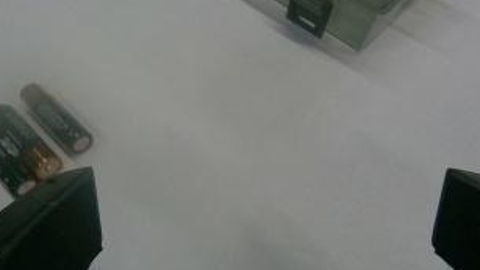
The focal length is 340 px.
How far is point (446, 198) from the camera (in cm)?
8.7
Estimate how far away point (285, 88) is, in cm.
20.1
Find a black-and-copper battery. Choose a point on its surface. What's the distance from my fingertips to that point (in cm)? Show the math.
Where the fingertips would meet: pixel (259, 183), depth ≈ 11.2 cm
Black-and-copper battery: pixel (57, 120), depth ≈ 18.6 cm
Ahead = object depth - fingertip depth = 18.6 - 11.2 = 7.4 cm
Right of the fingertips ≈ -10.5 cm
Down from the fingertips ≈ -3.0 cm
Straight-line distance = √(ahead² + right² + down²) = √(7.4² + (-10.5)² + (-3.0)²) = 13.2 cm
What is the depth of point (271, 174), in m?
0.179
